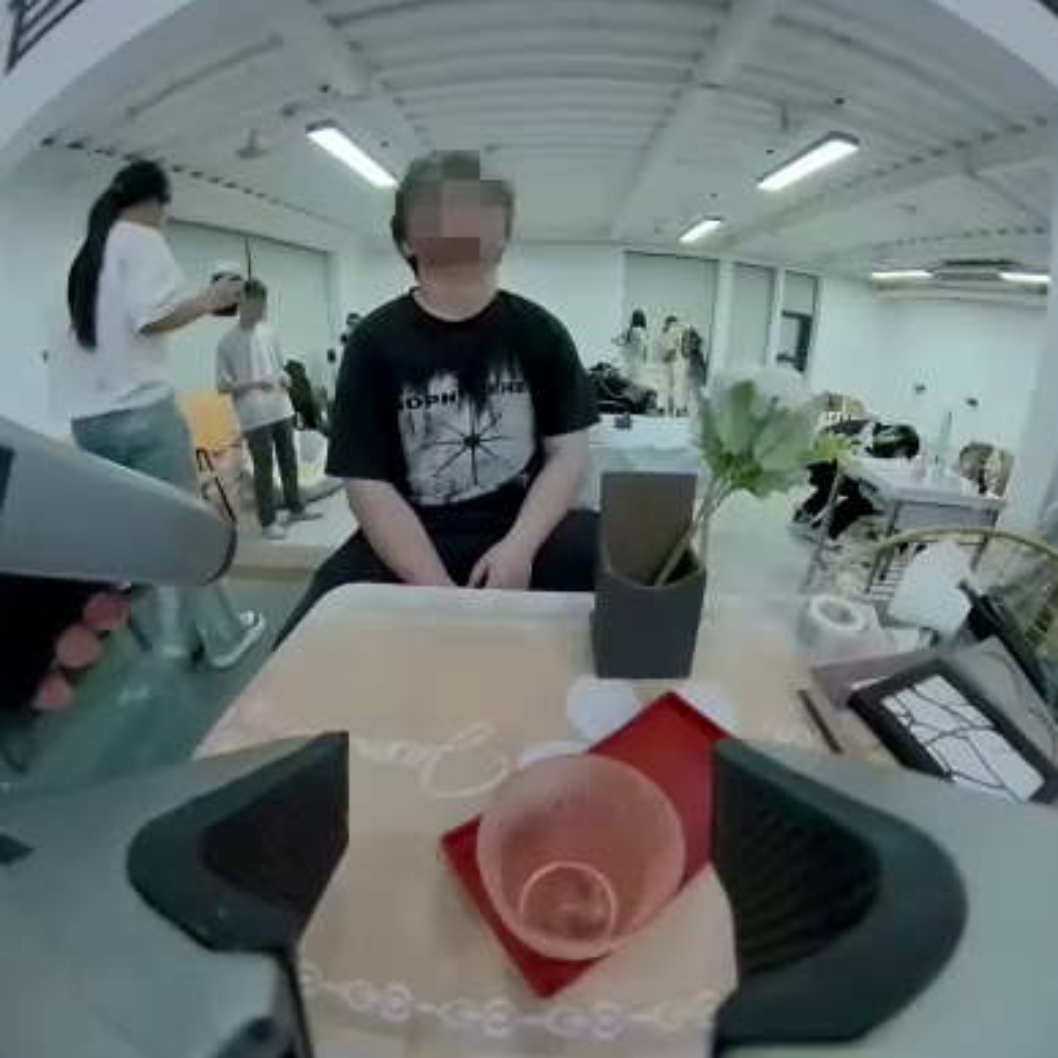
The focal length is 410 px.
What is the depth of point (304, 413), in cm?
322.0
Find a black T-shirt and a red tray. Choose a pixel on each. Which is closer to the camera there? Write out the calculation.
Black T-shirt: pixel (410, 432), depth ≈ 66.9 cm
Red tray: pixel (666, 740), depth ≈ 26.4 cm
Compare the depths: 26.4 < 66.9
Answer: red tray
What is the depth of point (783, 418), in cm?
28.0
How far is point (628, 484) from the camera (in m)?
0.324
